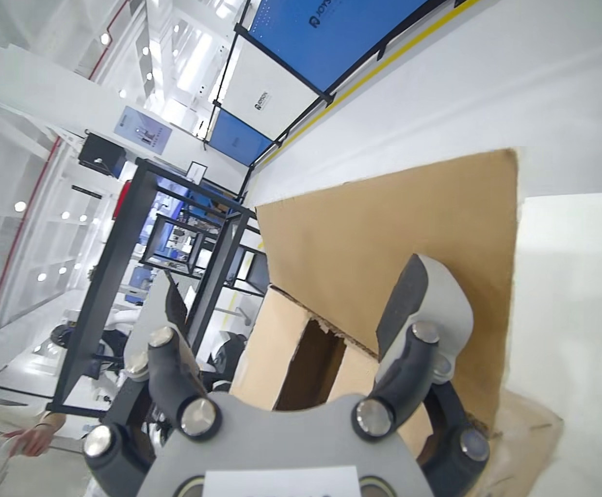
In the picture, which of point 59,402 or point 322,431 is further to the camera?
point 59,402

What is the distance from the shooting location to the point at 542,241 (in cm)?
23.0

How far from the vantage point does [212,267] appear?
973 millimetres

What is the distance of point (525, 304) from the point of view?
22.5cm

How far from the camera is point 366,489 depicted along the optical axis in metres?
0.05

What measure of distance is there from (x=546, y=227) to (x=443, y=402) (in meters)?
0.27

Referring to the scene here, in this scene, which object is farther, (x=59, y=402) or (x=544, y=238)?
(x=59, y=402)

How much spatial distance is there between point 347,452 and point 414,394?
0.077 feet

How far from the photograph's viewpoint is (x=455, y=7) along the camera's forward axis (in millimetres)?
1429

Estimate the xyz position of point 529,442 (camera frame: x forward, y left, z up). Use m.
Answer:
(0.181, -0.198, -0.167)

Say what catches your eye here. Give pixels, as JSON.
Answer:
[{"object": "cardboard box", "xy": [280, 350]}]

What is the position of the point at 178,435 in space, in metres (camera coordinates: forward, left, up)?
(0.053, 0.029, -0.045)

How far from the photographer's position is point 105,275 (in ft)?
1.99

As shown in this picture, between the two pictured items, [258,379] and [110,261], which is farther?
[110,261]

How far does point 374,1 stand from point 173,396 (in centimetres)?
249.8

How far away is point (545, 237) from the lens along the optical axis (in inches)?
9.02

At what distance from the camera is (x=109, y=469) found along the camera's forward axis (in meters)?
0.05
